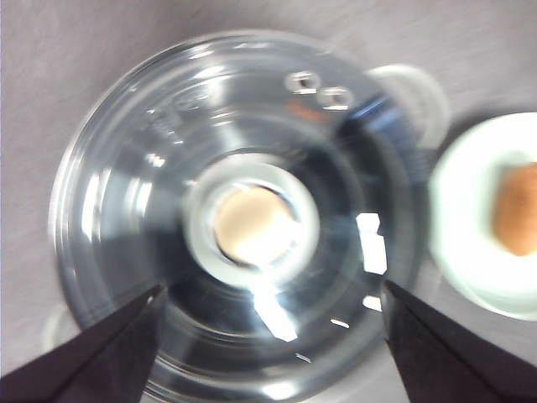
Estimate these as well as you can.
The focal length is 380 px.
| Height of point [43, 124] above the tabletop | 0.0 cm |
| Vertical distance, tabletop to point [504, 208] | 2.4 cm |
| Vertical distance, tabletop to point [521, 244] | 3.8 cm |
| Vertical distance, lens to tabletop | 38.7 cm |
